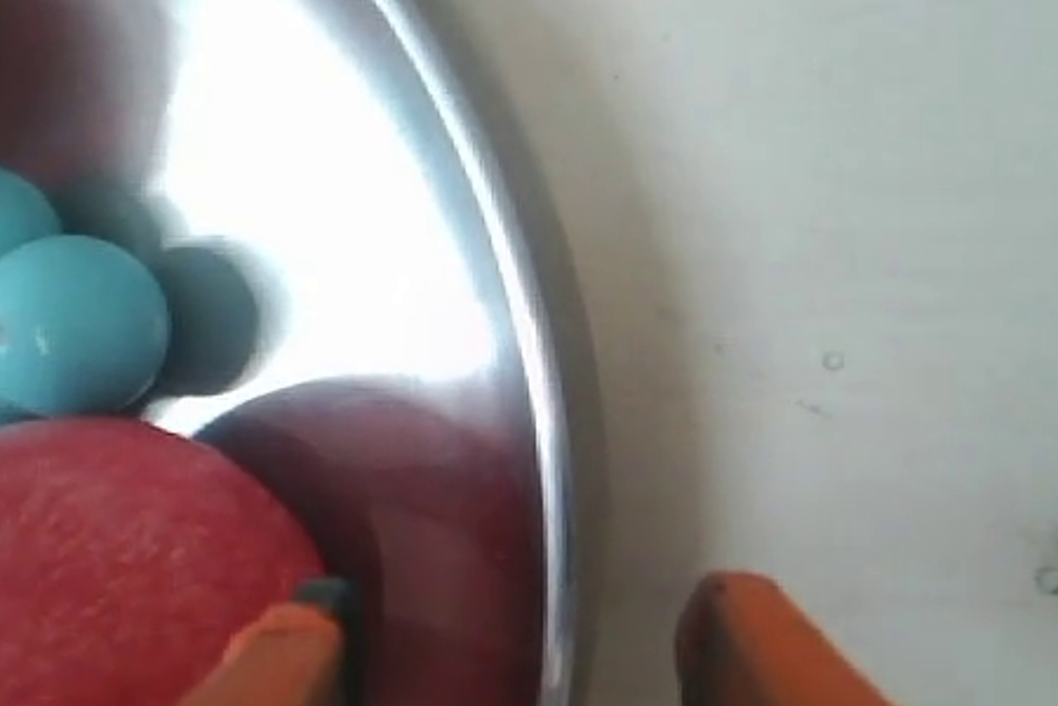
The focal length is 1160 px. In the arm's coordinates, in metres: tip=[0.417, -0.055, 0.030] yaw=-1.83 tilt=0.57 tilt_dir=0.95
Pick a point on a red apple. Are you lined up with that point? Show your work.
Red apple: pixel (17, 603)
Going straight down, the gripper lands at: (720, 531)
Offset right in the image ≈ -0.068 m
Offset up in the image ≈ -0.005 m
Image right, in the arm's axes = (cos(yaw), sin(yaw)) = (cos(-1.83), sin(-1.83)) = (-0.256, -0.967)
Image up, in the arm's axes = (-sin(yaw), cos(yaw)) = (0.967, -0.256)
Move = offset right · image right + offset up · image up = -0.068 · (-0.256, -0.967) + (-0.005) · (0.967, -0.256) = (0.013, 0.067) m
Target = tip + move = (0.417, -0.055) + (0.013, 0.067) = (0.430, 0.012) m
Distance to move = √(0.013² + 0.067²) = 0.068 m
Lined up (within 0.02 m)? 0.068 ≥ 0.02, so no
